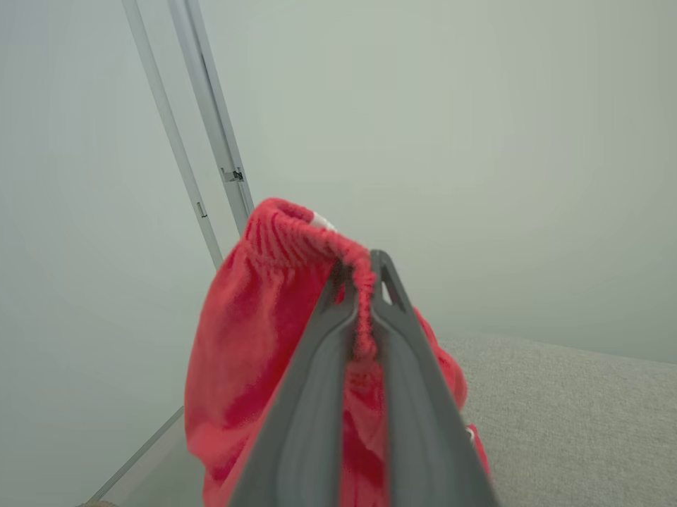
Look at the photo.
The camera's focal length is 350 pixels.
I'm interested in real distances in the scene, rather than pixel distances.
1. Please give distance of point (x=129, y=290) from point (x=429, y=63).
628 millimeters
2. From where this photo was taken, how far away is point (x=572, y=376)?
322 millimeters
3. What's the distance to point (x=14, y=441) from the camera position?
479 millimeters
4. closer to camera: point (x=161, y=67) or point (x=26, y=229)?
point (x=26, y=229)
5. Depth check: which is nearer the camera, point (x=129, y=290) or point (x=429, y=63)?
point (x=429, y=63)
